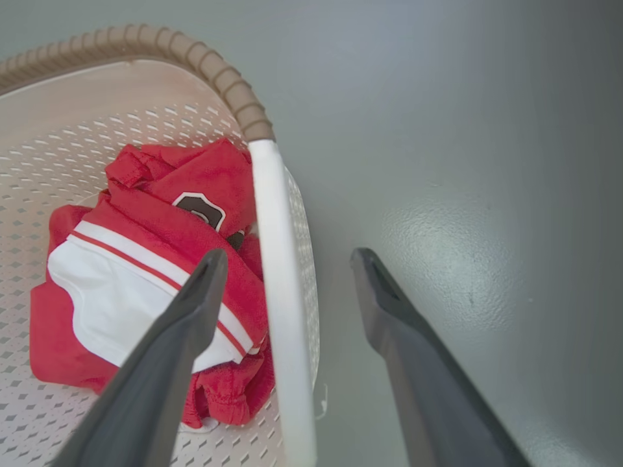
Depth reading at pixel (494, 19)?
[1] 79 centimetres [2] 41 centimetres [3] 11 centimetres [4] 22 centimetres
Answer: [4]
More than 31 centimetres between the camera and pixel (96, 118)?
[1] Yes [2] No
Answer: [2]
Tell me the distance from the viewpoint to pixel (123, 115).
[1] 17 centimetres [2] 11 centimetres
Answer: [1]
How far back from the lens is pixel (19, 333)?
[1] 7 centimetres [2] 13 centimetres [3] 42 centimetres [4] 23 centimetres
Answer: [4]
